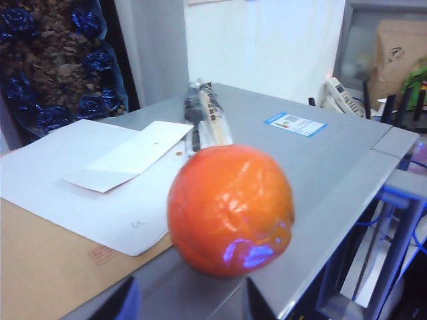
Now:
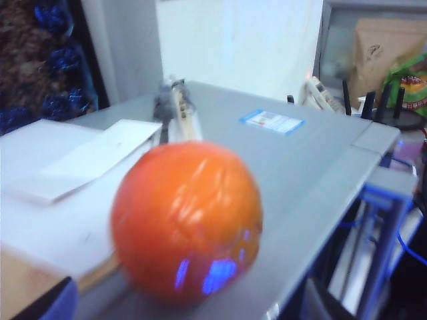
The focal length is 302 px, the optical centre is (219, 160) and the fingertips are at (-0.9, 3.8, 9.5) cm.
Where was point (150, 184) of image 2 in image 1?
[200, 181]
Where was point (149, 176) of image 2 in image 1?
[200, 174]
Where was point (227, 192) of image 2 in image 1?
[267, 189]
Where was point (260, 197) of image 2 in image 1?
[292, 194]
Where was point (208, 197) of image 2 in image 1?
[252, 193]
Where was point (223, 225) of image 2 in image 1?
[263, 216]
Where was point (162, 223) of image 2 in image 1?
[214, 213]
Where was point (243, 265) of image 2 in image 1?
[278, 249]
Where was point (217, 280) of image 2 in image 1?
[256, 261]
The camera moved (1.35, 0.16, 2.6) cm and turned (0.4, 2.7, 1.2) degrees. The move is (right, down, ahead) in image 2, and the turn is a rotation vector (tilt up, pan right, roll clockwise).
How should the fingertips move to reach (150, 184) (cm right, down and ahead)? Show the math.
Same point in image 1: (200, 181)
Lens distortion: small
Corrected for the turn = (200, 181) rotated by (-0.4, -2.7, -1.2) degrees = (186, 184)
Parallax in x = 186 − 150 = 36 px
Pixels from centre = 186 − 219 = -33 px
Depth = (focal length × move right − pixels from centre × move ahead) ÷ parallax = (302 × 1.35 − (-33) × 2.6) ÷ 36 = (407.7 − (-85.8)) ÷ 36 = 493.5 ÷ 36 = 13.7 cm
Right of the camera = (x − centre x) × depth ÷ focal length = (150 − 219) × 13.7 ÷ 302 = -3.1 cm
Down from the camera = (y − centre y) × depth ÷ focal length = (184 − 160) × 13.7 ÷ 302 = 1.1 cm
Offset = (right, down, depth) − fingertips = (-3.1, 1.1, 13.7) − (-0.9, 3.8, 9.5) = (-2.2, -2.7, 4.2) cm
Between the fingers? no
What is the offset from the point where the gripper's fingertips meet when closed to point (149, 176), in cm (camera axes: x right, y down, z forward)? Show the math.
Same point in image 1: (200, 174)
Lens distortion: small
Corrected for the turn = (200, 174) rotated by (-0.4, -2.7, -1.2) degrees = (186, 177)
Parallax in x = 186 − 149 = 37 px
Pixels from centre = 186 − 219 = -33 px
Depth = (focal length × move right − pixels from centre × move ahead) ÷ parallax = (302 × 1.35 − (-33) × 2.6) ÷ 37 = (407.7 − (-85.8)) ÷ 37 = 493.5 ÷ 37 = 13.3 cm
Right of the camera = (x − centre x) × depth ÷ focal length = (149 − 219) × 13.3 ÷ 302 = -3.1 cm
Down from the camera = (y − centre y) × depth ÷ focal length = (176 − 160) × 13.3 ÷ 302 = 0.7 cm
Offset = (right, down, depth) − fingertips = (-3.1, 0.7, 13.3) − (-0.9, 3.8, 9.5) = (-2.2, -3.1, 3.8) cm
Between the fingers? no
